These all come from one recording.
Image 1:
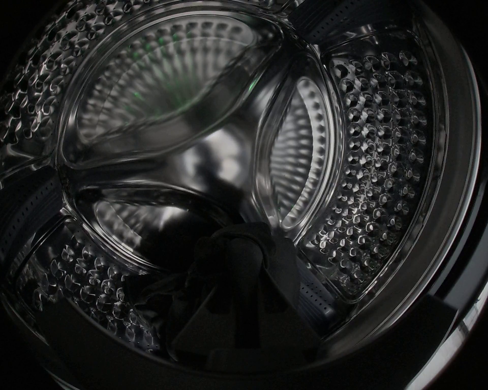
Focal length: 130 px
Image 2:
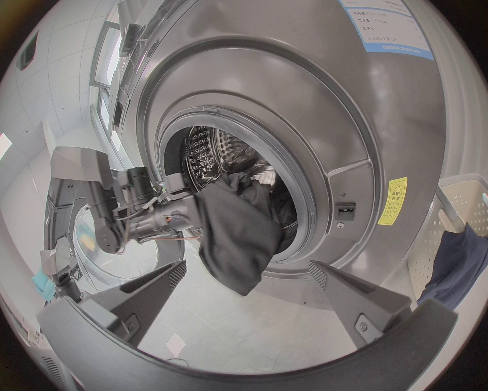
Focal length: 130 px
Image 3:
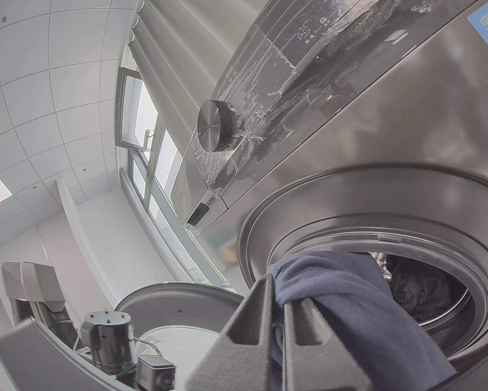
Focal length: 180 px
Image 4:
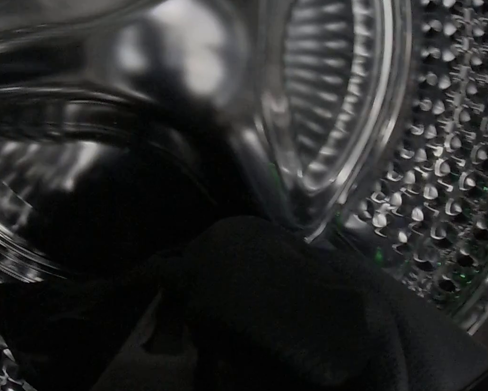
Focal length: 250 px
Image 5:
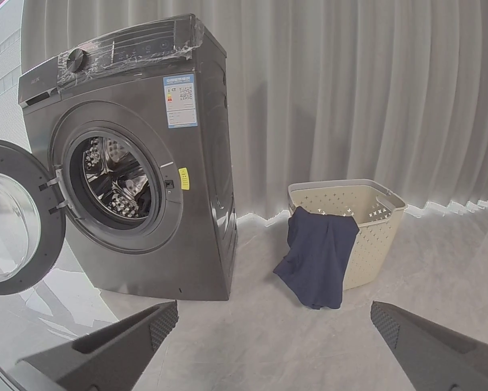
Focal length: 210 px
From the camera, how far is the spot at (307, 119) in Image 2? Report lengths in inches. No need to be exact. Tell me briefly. Close to 4in.
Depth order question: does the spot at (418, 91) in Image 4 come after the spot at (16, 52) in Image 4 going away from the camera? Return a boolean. true
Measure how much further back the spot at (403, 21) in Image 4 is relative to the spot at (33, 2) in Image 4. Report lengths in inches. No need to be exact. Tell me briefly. 5in farther.
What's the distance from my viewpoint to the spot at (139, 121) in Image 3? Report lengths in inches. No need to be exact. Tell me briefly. 93in, roughly.
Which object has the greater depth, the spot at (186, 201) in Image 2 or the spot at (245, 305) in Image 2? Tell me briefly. the spot at (245, 305) in Image 2
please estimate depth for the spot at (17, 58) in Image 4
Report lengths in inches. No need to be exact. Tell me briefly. Approximately 3in.
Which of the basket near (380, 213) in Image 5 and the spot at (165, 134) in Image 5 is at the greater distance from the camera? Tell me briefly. The more distant is the basket near (380, 213) in Image 5.
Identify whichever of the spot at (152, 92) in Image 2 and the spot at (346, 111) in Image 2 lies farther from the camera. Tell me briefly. the spot at (152, 92) in Image 2
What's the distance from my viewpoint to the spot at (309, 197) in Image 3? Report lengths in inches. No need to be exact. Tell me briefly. It's about 6in away.
